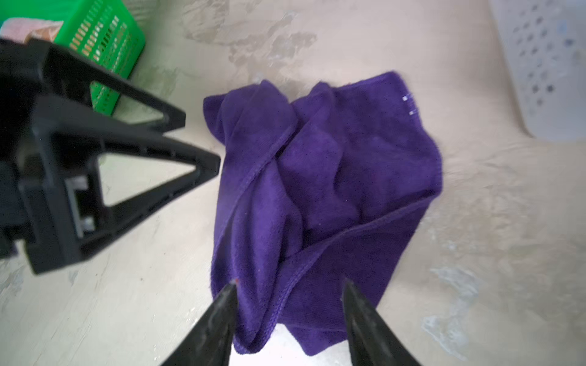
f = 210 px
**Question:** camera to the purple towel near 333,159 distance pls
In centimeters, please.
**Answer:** 17.3 centimeters.

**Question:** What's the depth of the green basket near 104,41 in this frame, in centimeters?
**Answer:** 29.4 centimeters.

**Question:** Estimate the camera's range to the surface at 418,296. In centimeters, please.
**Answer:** 16.5 centimeters.

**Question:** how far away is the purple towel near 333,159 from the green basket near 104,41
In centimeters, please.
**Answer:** 36.6 centimeters.

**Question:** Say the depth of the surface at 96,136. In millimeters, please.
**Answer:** 80 millimeters.

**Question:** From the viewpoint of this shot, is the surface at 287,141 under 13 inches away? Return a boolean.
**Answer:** True

